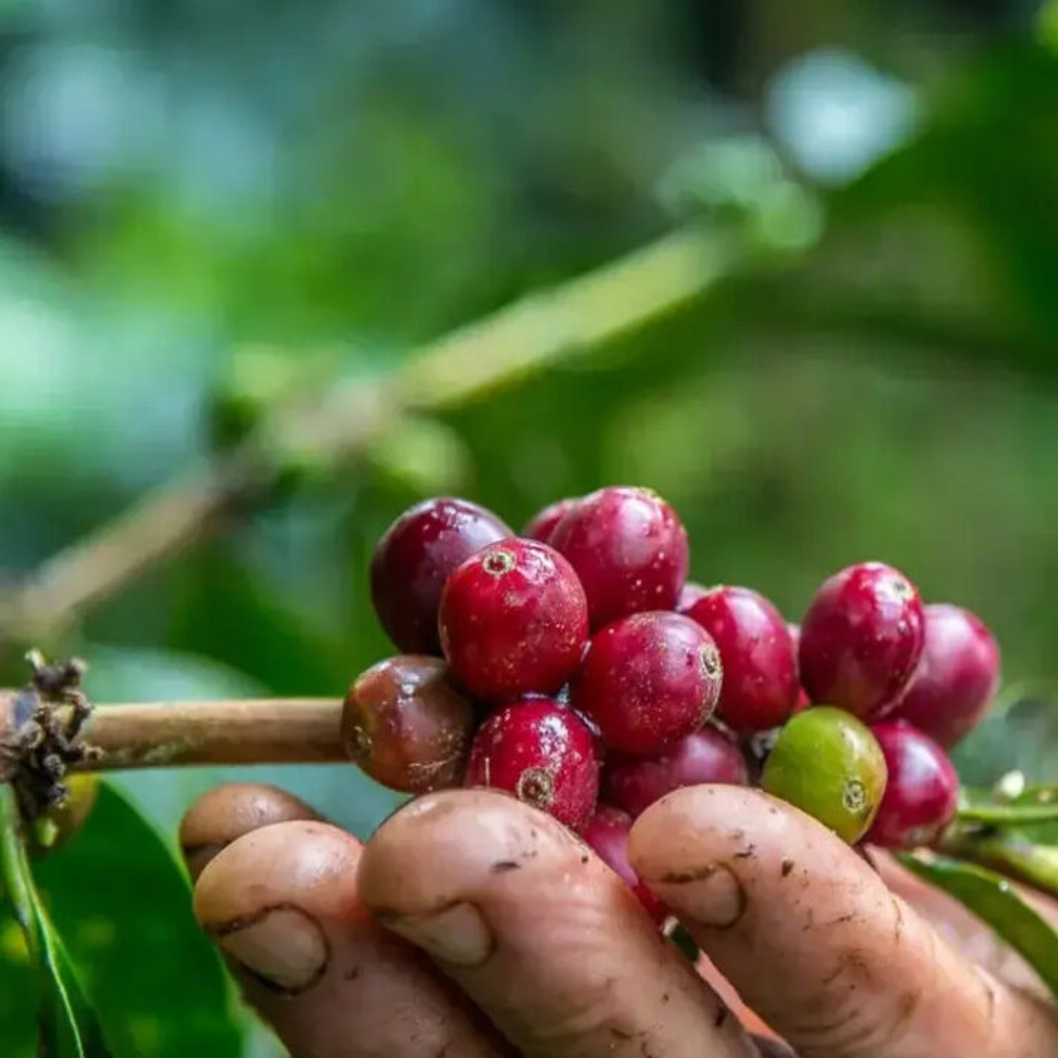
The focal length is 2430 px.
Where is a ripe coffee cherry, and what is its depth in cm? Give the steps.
Position in the image: (862, 639)
Edge pixels: (844, 709), (880, 562)
Size in the image = √((880 - 844)² + (709 - 562)²) = 151 px
Real size ≈ 1.5 cm
Depth = focal length × real size / size in the image = 2430 × 1.5 / 151 = 24.1 cm
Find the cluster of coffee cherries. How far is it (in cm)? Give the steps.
Position in the image: (657, 675)
Edge pixels: (388, 633), (972, 721)
Size in the image = √((972 - 388)² + (721 - 633)²) = 591 px
Real size ≈ 5.7 cm
Depth = focal length × real size / size in the image = 2430 × 5.7 / 591 = 23.4 cm
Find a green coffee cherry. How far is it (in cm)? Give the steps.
Position in the image: (828, 768)
Edge pixels: (792, 718), (868, 829)
Size in the image = √((868 - 792)² + (829 - 718)²) = 135 px
Real size ≈ 1.3 cm
Depth = focal length × real size / size in the image = 2430 × 1.3 / 135 = 23.4 cm
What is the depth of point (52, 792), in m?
0.23
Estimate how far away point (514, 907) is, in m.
0.21
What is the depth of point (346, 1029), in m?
0.23
